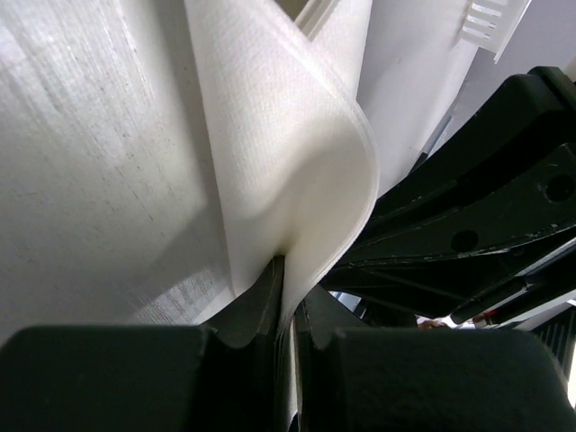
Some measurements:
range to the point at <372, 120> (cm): 20.9
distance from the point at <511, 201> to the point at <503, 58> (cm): 62.3
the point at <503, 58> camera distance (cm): 58.2
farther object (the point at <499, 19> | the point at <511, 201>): point at <499, 19>
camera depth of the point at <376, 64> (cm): 16.9
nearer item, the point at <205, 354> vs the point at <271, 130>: point at <205, 354>
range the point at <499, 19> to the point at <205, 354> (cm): 36.0
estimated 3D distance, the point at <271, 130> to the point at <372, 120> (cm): 13.0
